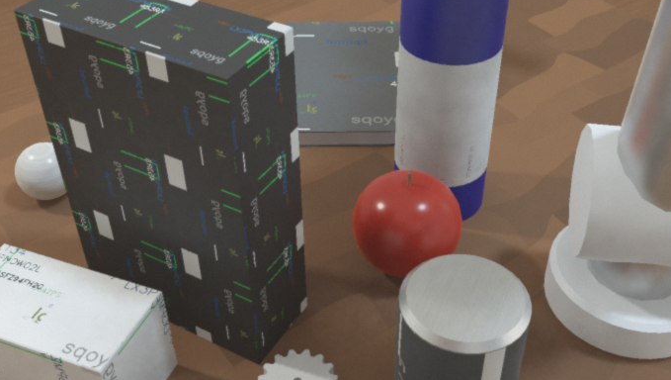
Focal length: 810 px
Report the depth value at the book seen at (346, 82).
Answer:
31.3 inches.
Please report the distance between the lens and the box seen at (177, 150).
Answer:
18.2 inches.
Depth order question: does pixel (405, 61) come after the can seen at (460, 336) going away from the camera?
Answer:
Yep.
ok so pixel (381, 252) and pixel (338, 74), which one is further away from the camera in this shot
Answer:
Pixel (338, 74).
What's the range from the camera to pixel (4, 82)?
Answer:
95.3 inches.
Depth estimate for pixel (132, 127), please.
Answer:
18.6 inches.
